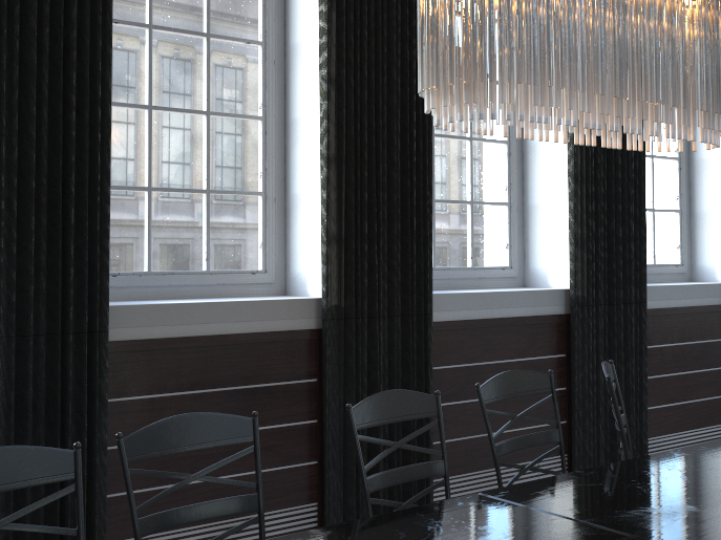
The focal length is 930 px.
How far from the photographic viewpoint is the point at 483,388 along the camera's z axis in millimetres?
3391

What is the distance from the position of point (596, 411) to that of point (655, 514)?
8.34 feet

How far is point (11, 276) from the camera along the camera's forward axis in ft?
10.6

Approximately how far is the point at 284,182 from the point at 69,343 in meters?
1.35

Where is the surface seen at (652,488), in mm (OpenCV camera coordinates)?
(859, 642, 2741)

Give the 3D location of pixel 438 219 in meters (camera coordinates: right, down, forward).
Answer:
(0.41, -0.26, 4.85)

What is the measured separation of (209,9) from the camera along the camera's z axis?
13.4ft

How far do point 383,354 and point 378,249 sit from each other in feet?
1.53

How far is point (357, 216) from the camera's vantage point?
159 inches

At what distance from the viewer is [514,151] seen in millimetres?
5124

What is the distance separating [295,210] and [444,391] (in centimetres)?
111

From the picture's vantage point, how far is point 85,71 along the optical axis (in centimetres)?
334

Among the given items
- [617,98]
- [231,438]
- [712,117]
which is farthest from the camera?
[231,438]

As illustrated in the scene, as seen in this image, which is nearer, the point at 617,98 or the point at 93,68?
the point at 617,98

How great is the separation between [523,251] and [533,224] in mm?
164

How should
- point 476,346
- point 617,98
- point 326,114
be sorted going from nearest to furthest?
point 617,98
point 326,114
point 476,346

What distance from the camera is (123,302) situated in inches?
147

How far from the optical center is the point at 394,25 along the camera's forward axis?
412 cm

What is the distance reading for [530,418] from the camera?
11.6ft

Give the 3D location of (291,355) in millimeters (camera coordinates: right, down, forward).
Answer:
(-288, 358, 3936)

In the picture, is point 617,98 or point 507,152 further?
point 507,152

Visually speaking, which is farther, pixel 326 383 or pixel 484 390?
pixel 326 383

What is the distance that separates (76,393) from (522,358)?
226cm
